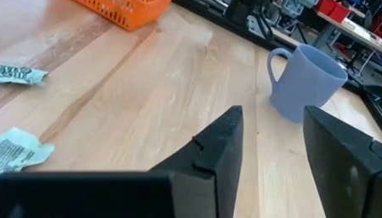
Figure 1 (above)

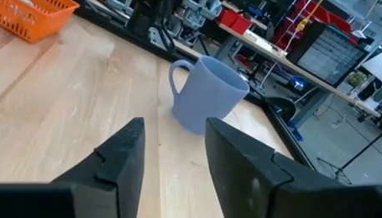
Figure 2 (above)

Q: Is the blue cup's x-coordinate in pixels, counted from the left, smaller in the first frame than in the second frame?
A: no
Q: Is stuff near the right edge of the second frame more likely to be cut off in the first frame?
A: yes
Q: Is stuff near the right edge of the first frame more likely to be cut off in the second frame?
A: no
